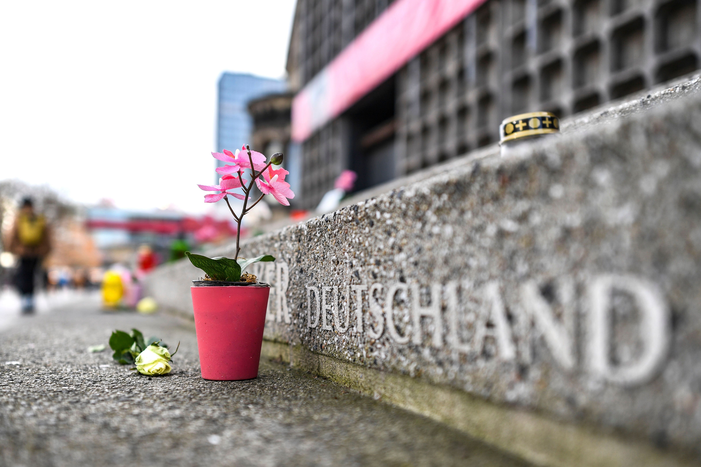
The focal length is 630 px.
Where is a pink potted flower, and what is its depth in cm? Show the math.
Pixel: (227, 279)
Opposite edges: (221, 378), (248, 147)
Span in the image = sqrt((248 - 221)**2 + (378 - 147)**2) = 233 px
Physical span ~ 22.6 cm
Depth = focal length * physical span / span in the image = 630 * 22.6 / 233 = 61.1 cm
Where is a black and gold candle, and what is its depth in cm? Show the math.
Pixel: (528, 126)
Opposite edges: (499, 131), (559, 120)
Span in the image = sqrt((559 - 499)**2 + (131 - 120)**2) = 61 px
Physical span ~ 5.7 cm
Depth = focal length * physical span / span in the image = 630 * 5.7 / 61 = 58.9 cm
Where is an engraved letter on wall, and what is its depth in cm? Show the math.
Pixel: (645, 328)
Opposite edges: (623, 276), (631, 383)
Span in the image = sqrt((631 - 623)**2 + (383 - 276)**2) = 107 px
Physical span ~ 6.1 cm
Depth = focal length * physical span / span in the image = 630 * 6.1 / 107 = 35.9 cm
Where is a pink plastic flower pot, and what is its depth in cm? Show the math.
Pixel: (230, 330)
Opposite edges: (228, 380), (231, 286)
Span in the image = sqrt((231 - 228)**2 + (380 - 286)**2) = 94 px
Physical span ~ 9.2 cm
Depth = focal length * physical span / span in the image = 630 * 9.2 / 94 = 61.7 cm
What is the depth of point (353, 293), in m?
0.556
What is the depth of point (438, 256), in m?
0.461
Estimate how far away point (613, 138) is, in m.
0.365
